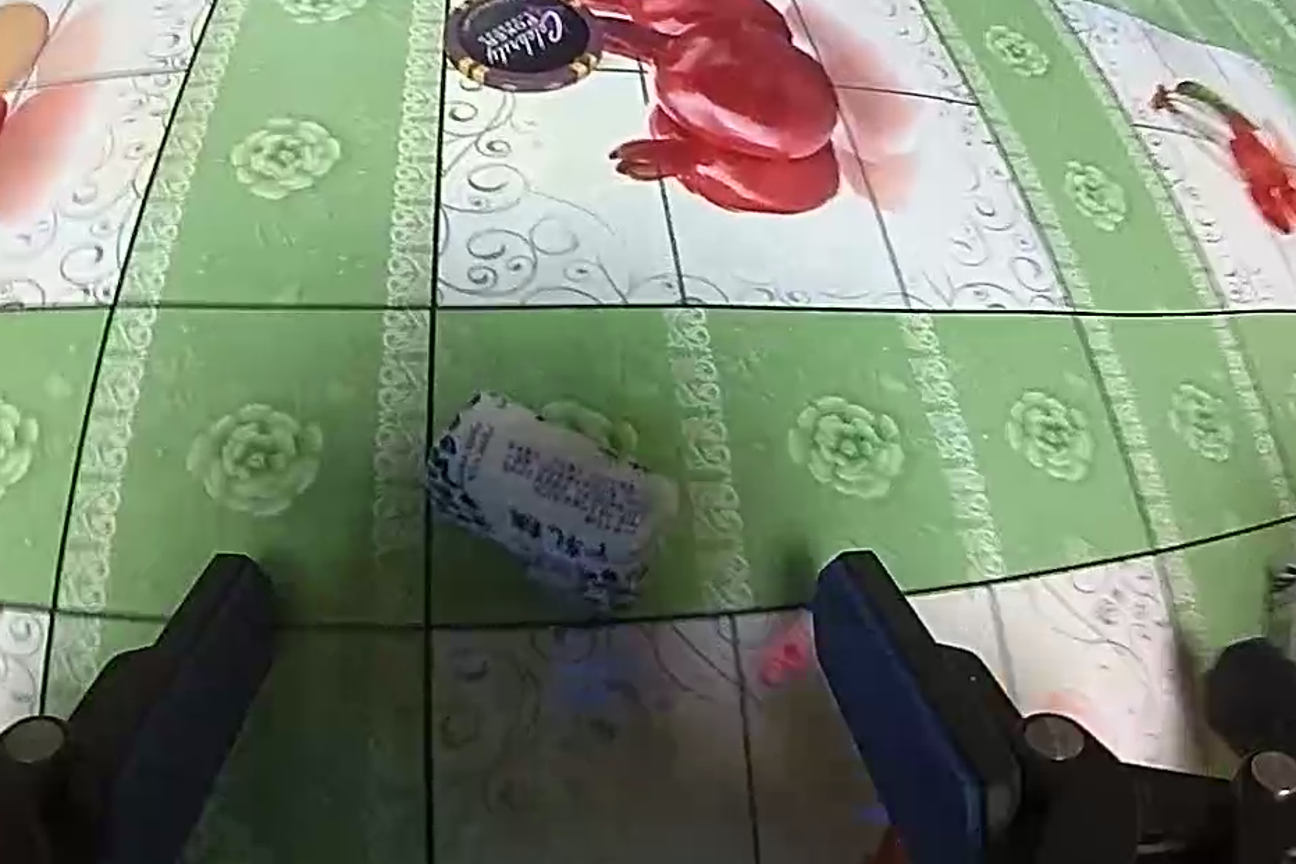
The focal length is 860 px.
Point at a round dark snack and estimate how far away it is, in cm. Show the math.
Pixel: (519, 39)
Endpoints: (445, 39), (601, 39)
Size in pixels = 601 - 445 = 156 px
Physical size: about 3.7 cm
Depth = focal length * physical size / size in pixels = 860 * 3.7 / 156 = 20.4 cm
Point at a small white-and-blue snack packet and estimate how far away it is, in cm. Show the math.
Pixel: (551, 502)
Endpoints: (441, 435), (651, 557)
Size in pixels = sqrt((651 - 441)^2 + (557 - 435)^2) = 243 px
Physical size: about 3.3 cm
Depth = focal length * physical size / size in pixels = 860 * 3.3 / 243 = 11.7 cm
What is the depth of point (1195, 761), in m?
0.11
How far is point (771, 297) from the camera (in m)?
0.16
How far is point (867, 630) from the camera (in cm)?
9.5
